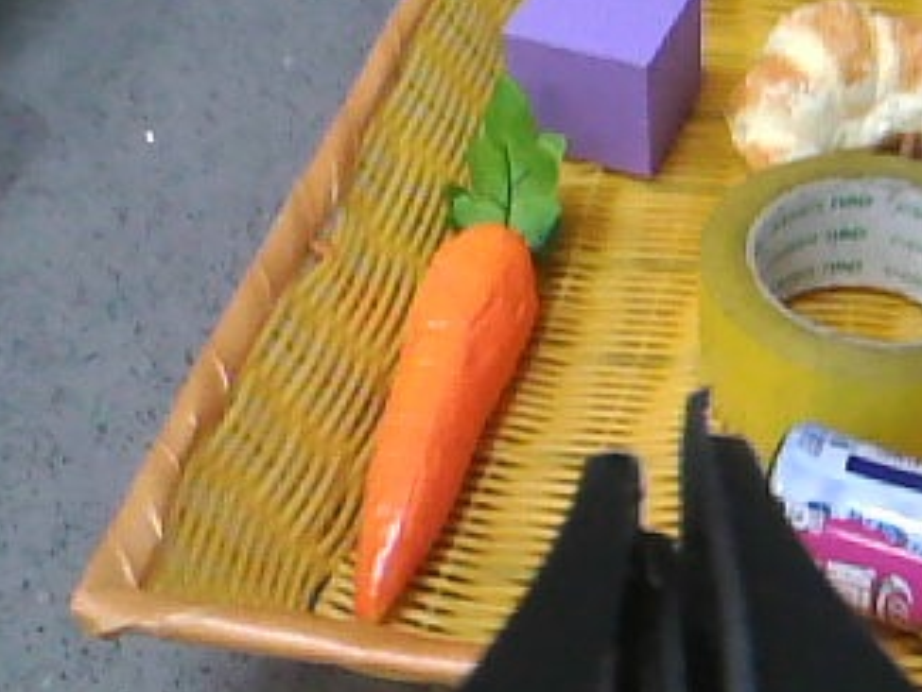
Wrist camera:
The axial distance from the jaws to the croissant is 40.1 cm.
The axial distance from the jaws to the tape is 35.2 cm.
The axial distance from the jaws to the orange carrot is 27.4 cm.
The axial distance from the jaws to the small can is 20.4 cm.
The axial distance from the jaws to the purple cube is 38.9 cm.
The axial distance from the jaws to the yellow basket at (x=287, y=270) is 29.7 cm.
The lateral move that lines the hand up with the yellow basket is 11.6 cm to the left.
The horizontal offset in the image from the tool tip to the croissant is 7.6 cm to the right.
